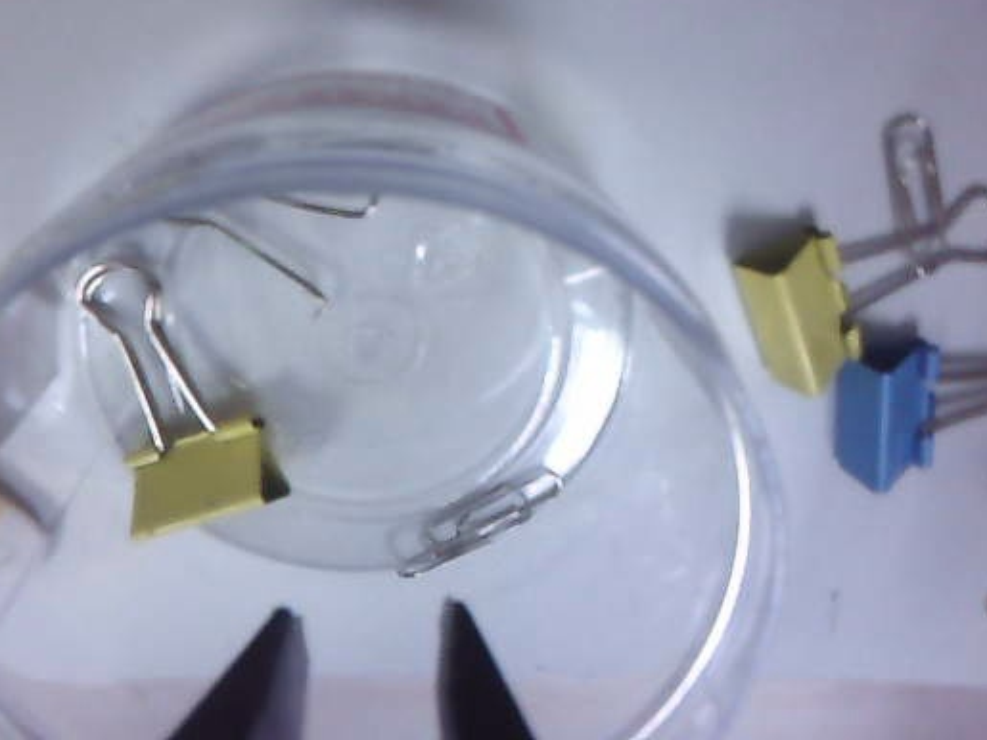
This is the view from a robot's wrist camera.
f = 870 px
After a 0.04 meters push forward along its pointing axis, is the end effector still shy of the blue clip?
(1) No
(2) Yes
2
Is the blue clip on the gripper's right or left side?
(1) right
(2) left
1
